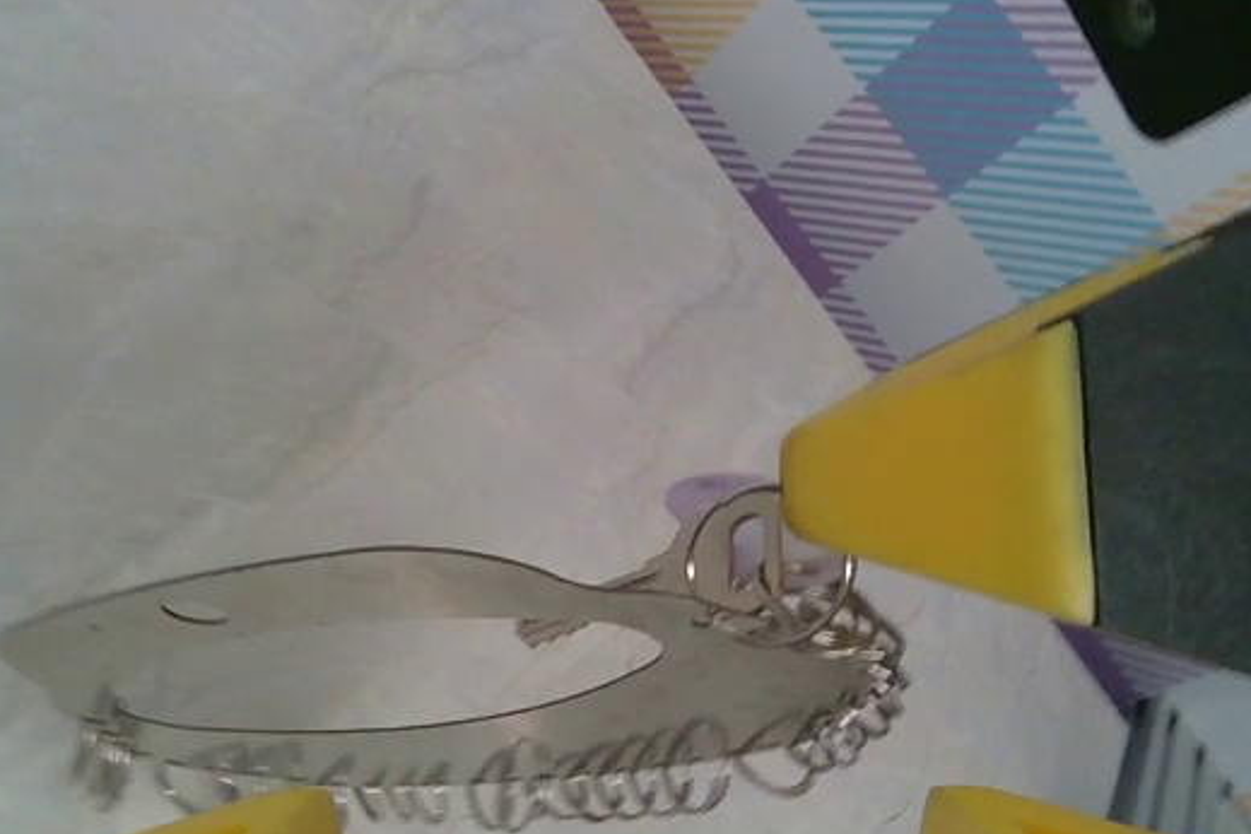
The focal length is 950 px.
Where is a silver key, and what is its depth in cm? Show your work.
Location: (692, 567)
Edge pixels: (682, 527), (729, 609)
Span in the image = √((729 - 682)² + (609 - 527)²) = 95 px
True span ≈ 1.5 cm
Distance from the camera = focal length · true span / span in the image = 950 · 1.5 / 95 = 15.0 cm
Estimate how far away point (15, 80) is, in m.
0.307
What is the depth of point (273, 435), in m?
0.306
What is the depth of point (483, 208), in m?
0.426
